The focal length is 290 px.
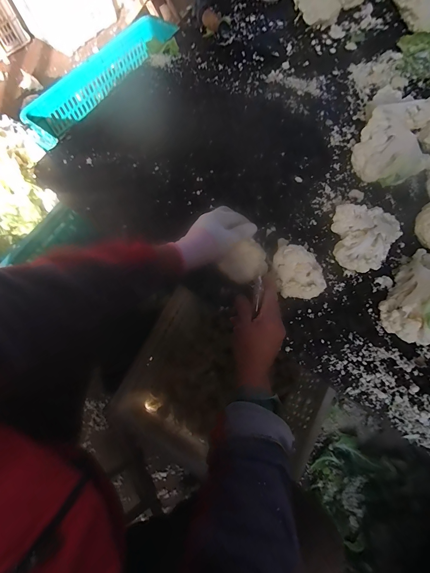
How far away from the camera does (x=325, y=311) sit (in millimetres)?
497

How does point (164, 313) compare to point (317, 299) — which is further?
point (164, 313)

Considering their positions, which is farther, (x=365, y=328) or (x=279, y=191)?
(x=279, y=191)

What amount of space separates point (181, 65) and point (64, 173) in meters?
0.39

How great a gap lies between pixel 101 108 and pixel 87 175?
19.4 centimetres

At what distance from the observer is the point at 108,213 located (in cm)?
57.4

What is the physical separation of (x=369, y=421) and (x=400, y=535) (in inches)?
11.90

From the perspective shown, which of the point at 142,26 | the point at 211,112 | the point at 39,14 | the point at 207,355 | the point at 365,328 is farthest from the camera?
the point at 39,14

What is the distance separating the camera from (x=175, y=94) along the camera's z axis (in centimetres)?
66.9

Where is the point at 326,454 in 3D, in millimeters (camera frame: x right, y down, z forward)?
(291, 441, 758)

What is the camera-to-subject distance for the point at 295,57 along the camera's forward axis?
2.249 ft

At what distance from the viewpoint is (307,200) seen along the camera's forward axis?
0.55 metres

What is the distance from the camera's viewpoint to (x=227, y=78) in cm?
67.1

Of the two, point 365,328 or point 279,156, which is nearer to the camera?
point 365,328

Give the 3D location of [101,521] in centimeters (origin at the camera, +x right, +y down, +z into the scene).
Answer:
(-8.7, 18.0, 22.1)

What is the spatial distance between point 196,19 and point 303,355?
859 millimetres

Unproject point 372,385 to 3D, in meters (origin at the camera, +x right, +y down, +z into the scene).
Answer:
(0.252, 0.158, 0.463)

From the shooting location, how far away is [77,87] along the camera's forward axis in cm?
88.0

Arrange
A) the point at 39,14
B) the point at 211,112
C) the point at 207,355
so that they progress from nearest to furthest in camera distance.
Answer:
1. the point at 211,112
2. the point at 207,355
3. the point at 39,14

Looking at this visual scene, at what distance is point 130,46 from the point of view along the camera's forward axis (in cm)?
91.2

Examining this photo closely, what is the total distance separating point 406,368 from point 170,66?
81.7cm

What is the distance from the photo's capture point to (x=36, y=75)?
1325 mm

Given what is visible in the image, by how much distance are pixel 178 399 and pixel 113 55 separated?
1.04m
